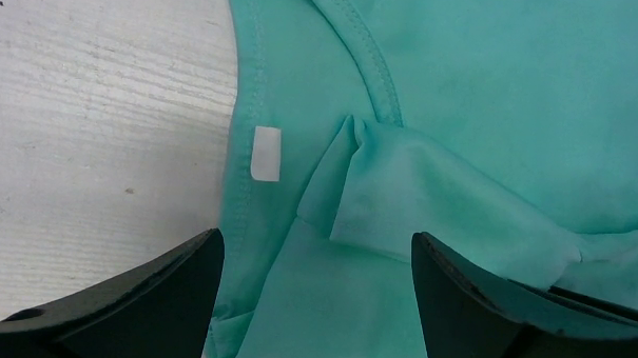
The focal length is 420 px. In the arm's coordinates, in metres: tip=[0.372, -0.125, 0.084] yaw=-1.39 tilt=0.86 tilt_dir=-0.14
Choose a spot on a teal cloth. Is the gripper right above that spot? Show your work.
Teal cloth: at (466, 88)
Spot straight below the gripper: (280, 214)
Error right in the picture ≈ 0.105 m
Error up in the picture ≈ 0.067 m
Picture right, in the arm's axes = (cos(yaw), sin(yaw)) = (cos(-1.39), sin(-1.39)) = (0.180, -0.984)
Picture up, in the arm's axes = (-sin(yaw), cos(yaw)) = (0.984, 0.180)
Move = error right · picture right + error up · picture up = 0.105 · (0.180, -0.984) + 0.067 · (0.984, 0.180) = (0.085, -0.091) m
Target = tip + move = (0.372, -0.125) + (0.085, -0.091) = (0.457, -0.216) m
Distance to move = √(0.085² + (-0.091)²) = 0.125 m
Lined up (within 0.02 m)? 0.125 ≥ 0.02, so no
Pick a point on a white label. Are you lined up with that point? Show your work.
White label: at (265, 165)
Spot straight below the gripper: (280, 214)
Error right in the picture ≈ -0.008 m
Error up in the picture ≈ 0.024 m
Picture right, in the arm's axes = (cos(yaw), sin(yaw)) = (cos(-1.39), sin(-1.39)) = (0.180, -0.984)
Picture up, in the arm's axes = (-sin(yaw), cos(yaw)) = (0.984, 0.180)
Move = error right · picture right + error up · picture up = -0.008 · (0.180, -0.984) + 0.024 · (0.984, 0.180) = (0.022, 0.012) m
Target = tip + move = (0.372, -0.125) + (0.022, 0.012) = (0.394, -0.113) m
Distance to move = √(0.022² + 0.012²) = 0.025 m
Lined up (within 0.02 m)? 0.025 ≥ 0.02, so no
